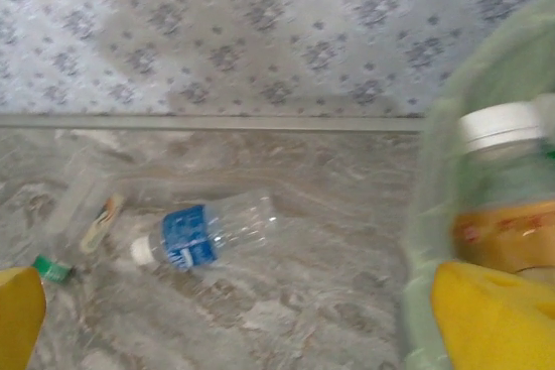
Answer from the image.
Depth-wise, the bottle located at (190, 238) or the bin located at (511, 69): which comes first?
Should be the bin.
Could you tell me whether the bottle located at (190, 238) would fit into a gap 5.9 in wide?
Yep
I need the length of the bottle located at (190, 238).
It measures roughly 16.2 cm.
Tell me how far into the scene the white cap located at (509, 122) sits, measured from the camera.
About 16.9 cm from the camera.
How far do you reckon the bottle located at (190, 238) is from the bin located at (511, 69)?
Roughly 31.3 cm in a straight line.
